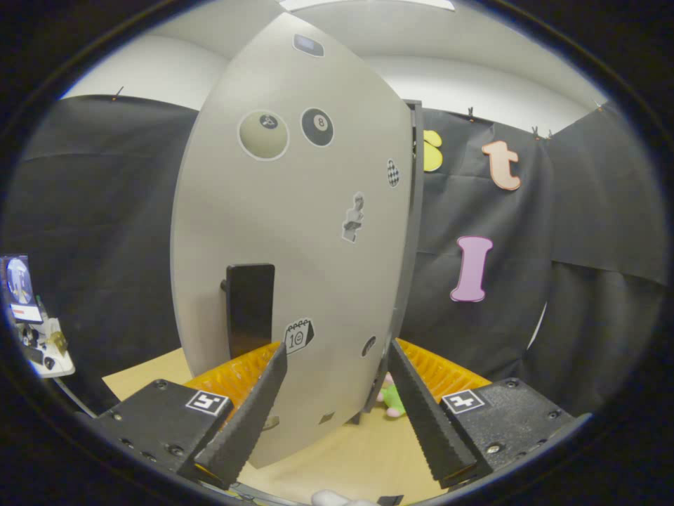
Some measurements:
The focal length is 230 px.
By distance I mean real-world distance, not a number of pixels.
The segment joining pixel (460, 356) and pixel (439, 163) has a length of 1.031 m.
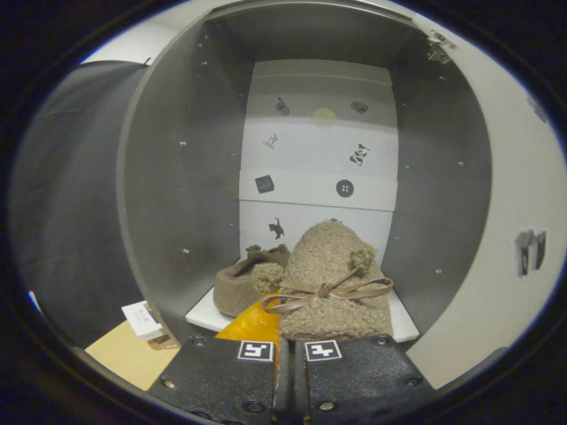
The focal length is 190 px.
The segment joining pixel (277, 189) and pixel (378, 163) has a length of 0.232 m.
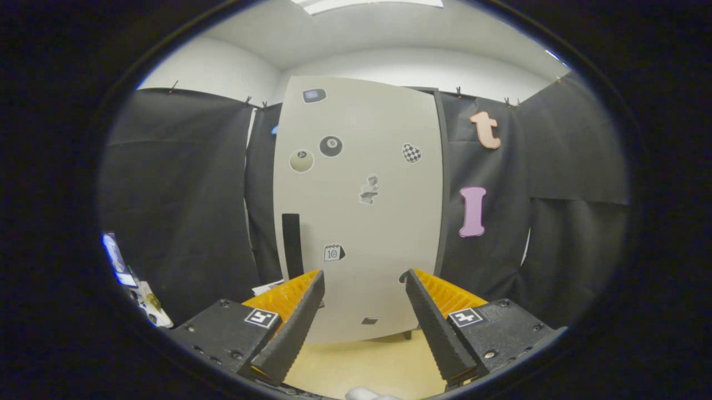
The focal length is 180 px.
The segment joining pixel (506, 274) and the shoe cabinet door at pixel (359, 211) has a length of 1.207 m.
